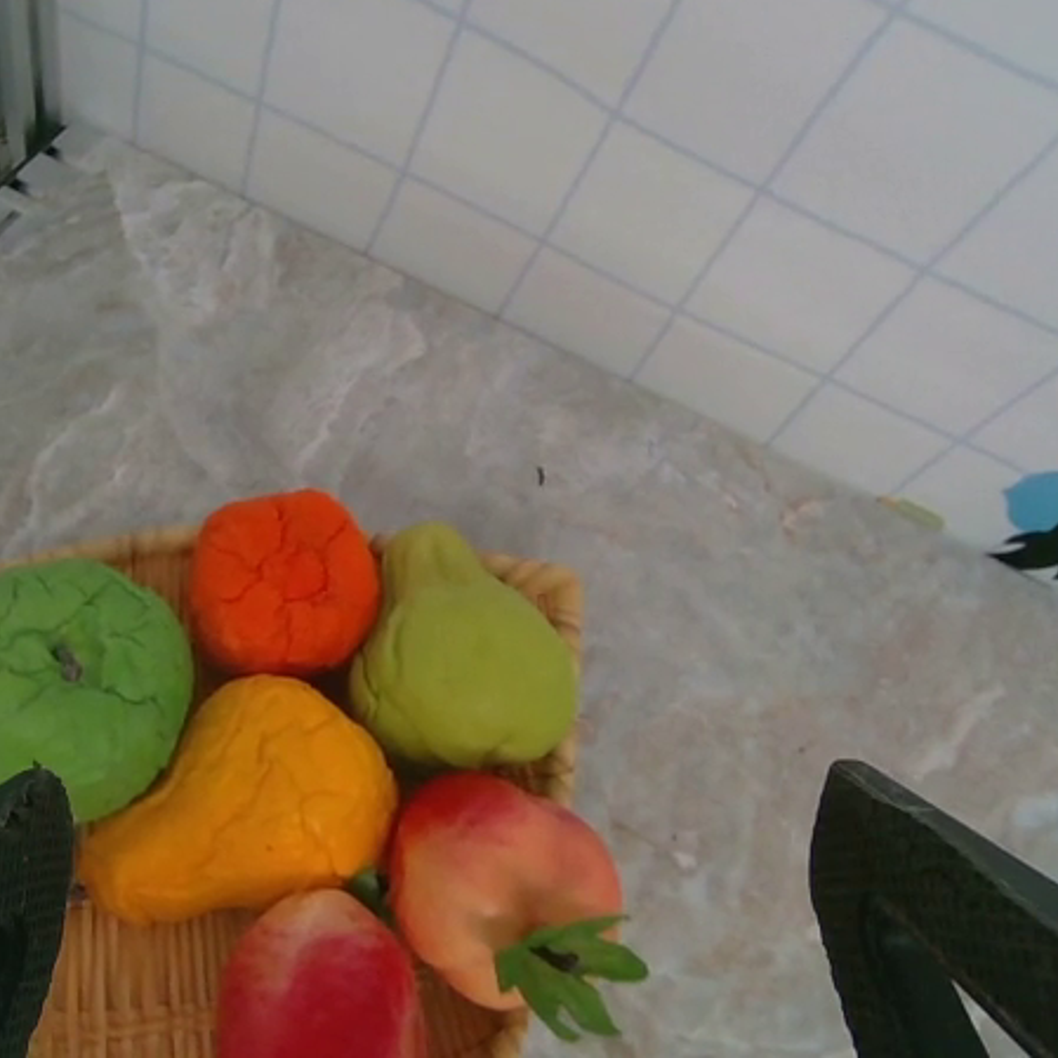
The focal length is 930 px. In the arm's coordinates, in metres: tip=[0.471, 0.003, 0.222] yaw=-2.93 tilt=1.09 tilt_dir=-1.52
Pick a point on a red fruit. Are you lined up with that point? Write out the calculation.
Red fruit: at (319, 983)
Where the gripper would land if lowered straight down: (261, 975)
Gap right in the picture ≈ 0.013 m
Gap up in the picture ≈ -0.002 m
Picture right, in the arm's axes = (cos(yaw), sin(yaw)) = (cos(-2.93), sin(-2.93)) = (-0.978, -0.210)
Picture up, in the arm's axes = (-sin(yaw), cos(yaw)) = (0.210, -0.978)
Move = gap right × picture right + gap up × picture up = 0.013 × (-0.978, -0.210) + (-0.002) × (0.210, -0.978) = (-0.013, -0.001) m
New position = tip + move = (0.471, 0.003) + (-0.013, -0.001) = (0.458, 0.002) m
Length of the move = √((-0.013)² + (-0.001)²) = 0.013 m
Lined up (within 0.02 m)? 0.013 < 0.02, so yes
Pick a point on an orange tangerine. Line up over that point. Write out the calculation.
Orange tangerine: at (286, 580)
Where the gripper would land if lowered straight down: (261, 975)
Gap right in the picture ≈ -0.001 m
Gap up in the picture ≈ 0.108 m
Picture right, in the arm's axes = (cos(yaw), sin(yaw)) = (cos(-2.93), sin(-2.93)) = (-0.978, -0.210)
Picture up, in the arm's axes = (-sin(yaw), cos(yaw)) = (0.210, -0.978)
Move = gap right × picture right + gap up × picture up = -0.001 × (-0.978, -0.210) + 0.108 × (0.210, -0.978) = (0.024, -0.105) m
New position = tip + move = (0.471, 0.003) + (0.024, -0.105) = (0.495, -0.102) m
Length of the move = √(0.024² + (-0.105)²) = 0.108 m
Lined up before moving (within 0.02 m)? 0.108 ≥ 0.02, so no
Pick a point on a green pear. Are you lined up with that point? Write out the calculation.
Green pear: at (463, 665)
Where the gripper would land if lowered straight down: (261, 975)
Gap right in the picture ≈ 0.048 m
Gap up in the picture ≈ 0.079 m
Picture right, in the arm's axes = (cos(yaw), sin(yaw)) = (cos(-2.93), sin(-2.93)) = (-0.978, -0.210)
Picture up, in the arm's axes = (-sin(yaw), cos(yaw)) = (0.210, -0.978)
Move = gap right × picture right + gap up × picture up = 0.048 × (-0.978, -0.210) + 0.079 × (0.210, -0.978) = (-0.030, -0.087) m
New position = tip + move = (0.471, 0.003) + (-0.030, -0.087) = (0.441, -0.084) m
Length of the move = √((-0.030)² + (-0.087)²) = 0.092 m
Lined up (within 0.02 m)? 0.092 ≥ 0.02, so no
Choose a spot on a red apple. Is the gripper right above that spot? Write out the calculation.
Red apple: at (493, 873)
Where the gripper would land if lowered straight down: (261, 975)
Gap right in the picture ≈ 0.052 m
Gap up in the picture ≈ 0.023 m
Picture right, in the arm's axes = (cos(yaw), sin(yaw)) = (cos(-2.93), sin(-2.93)) = (-0.978, -0.210)
Picture up, in the arm's axes = (-sin(yaw), cos(yaw)) = (0.210, -0.978)
Move = gap right × picture right + gap up × picture up = 0.052 × (-0.978, -0.210) + 0.023 × (0.210, -0.978) = (-0.046, -0.033) m
New position = tip + move = (0.471, 0.003) + (-0.046, -0.033) = (0.425, -0.030) m
Length of the move = √((-0.046)² + (-0.033)²) = 0.057 m
Lined up (within 0.02 m)? 0.057 ≥ 0.02, so no
